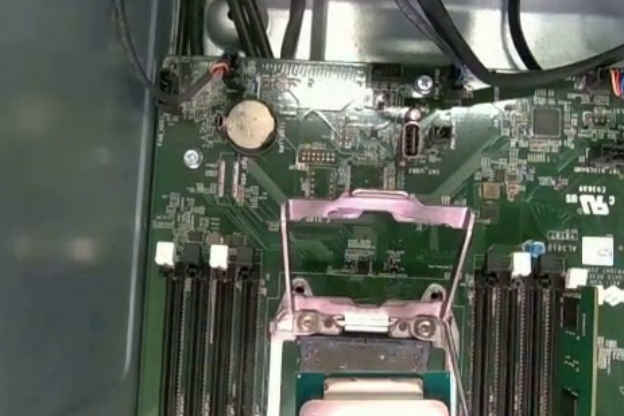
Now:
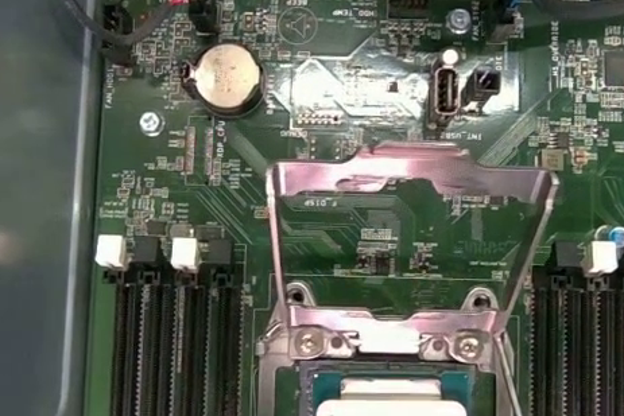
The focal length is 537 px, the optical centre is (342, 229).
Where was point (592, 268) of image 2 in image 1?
[513, 272]
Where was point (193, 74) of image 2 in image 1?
[225, 123]
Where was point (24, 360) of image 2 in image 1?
[106, 330]
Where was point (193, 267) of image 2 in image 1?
[224, 266]
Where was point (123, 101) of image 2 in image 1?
[171, 141]
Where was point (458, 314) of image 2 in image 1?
[417, 303]
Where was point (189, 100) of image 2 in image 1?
[221, 140]
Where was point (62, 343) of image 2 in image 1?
[127, 320]
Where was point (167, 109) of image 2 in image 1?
[204, 147]
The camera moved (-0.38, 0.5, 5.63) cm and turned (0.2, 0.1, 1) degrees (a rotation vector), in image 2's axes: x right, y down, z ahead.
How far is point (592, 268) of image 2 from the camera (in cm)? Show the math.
Same point in image 1: (513, 272)
Lens distortion: small
Without the rotation = (513, 272) rotated by (-0.2, -0.1, -1) degrees = (513, 271)
Shift in x = 513 − 592 = -79 px
Pixels from centre = 513 − 342 = 171 px
Depth = (focal length × move right − pixels from centre × move ahead) / shift = (537 × (-0.38) − 171 × 5.63) / (-79) = (-204.06 − 962.73) / (-79) = -1166.79 / (-79) = 14.8 cm
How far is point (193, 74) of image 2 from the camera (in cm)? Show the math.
Same point in image 1: (225, 123)
Lens distortion: small
Without the rotation = (225, 123) rotated by (-0.2, -0.1, -1) degrees = (222, 127)
Shift in y = 127 − 74 = 53 px
Pixels from centre = 127 − 229 = -102 px
Depth = (focal length × move down − pixels from centre × move ahead) / shift = (537 × 0.5 − (-102) × 5.63) / 53 = (268.5 − (-574.26)) / 53 = 842.76 / 53 = 15.9 cm
